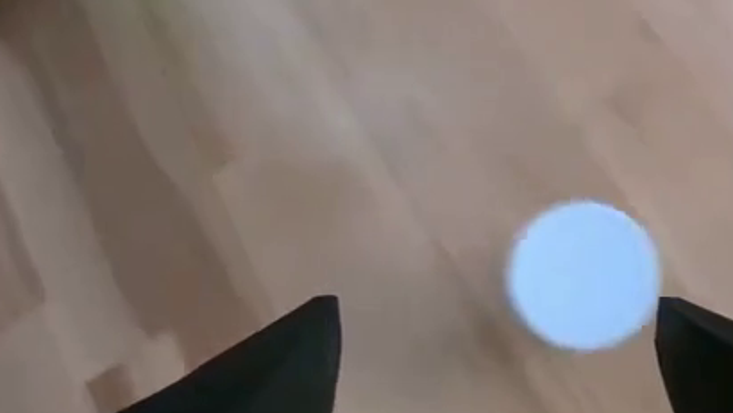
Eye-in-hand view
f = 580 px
I'd like to know which is nearer the camera: the spot at pixel (303, 202) or the spot at pixel (8, 183).
The spot at pixel (303, 202)
Distance of the spot at pixel (724, 56) from the lens? No need to be exact.
20 centimetres
Less than 30 centimetres between the lens and the spot at pixel (326, 134)?
Yes
the depth at the spot at pixel (562, 72)? No need to be exact.
21 centimetres
